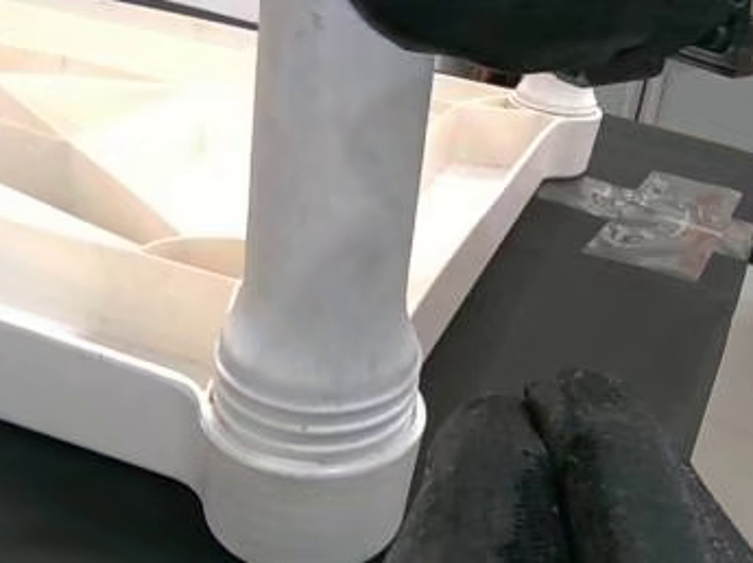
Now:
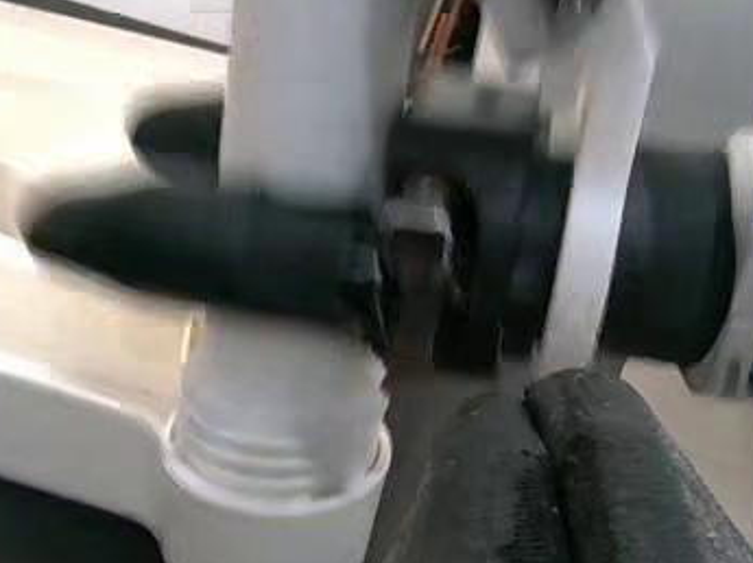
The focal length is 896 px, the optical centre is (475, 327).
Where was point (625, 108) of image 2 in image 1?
moved
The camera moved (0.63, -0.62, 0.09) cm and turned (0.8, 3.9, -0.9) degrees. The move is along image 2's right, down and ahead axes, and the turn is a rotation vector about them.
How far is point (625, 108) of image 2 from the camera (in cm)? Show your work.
Match in image 1: it moved, so can't triangulate
Depth ≈ 16.9 cm
